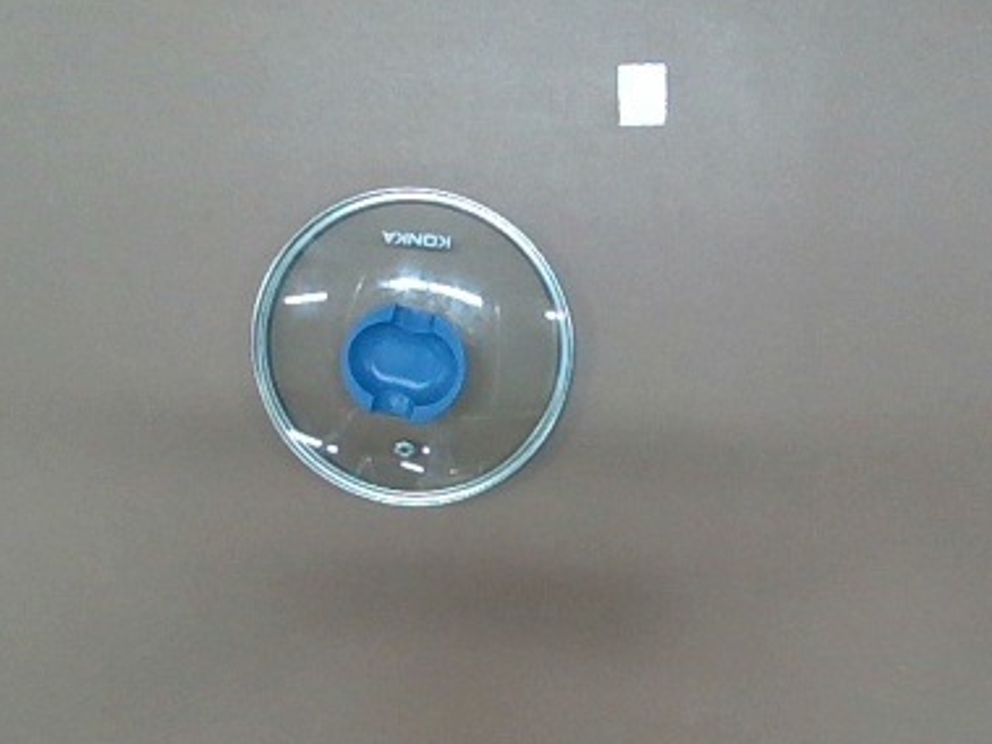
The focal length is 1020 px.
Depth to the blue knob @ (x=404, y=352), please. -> ~51.5 centimeters.
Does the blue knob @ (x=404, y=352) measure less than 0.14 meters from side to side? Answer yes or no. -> Yes.
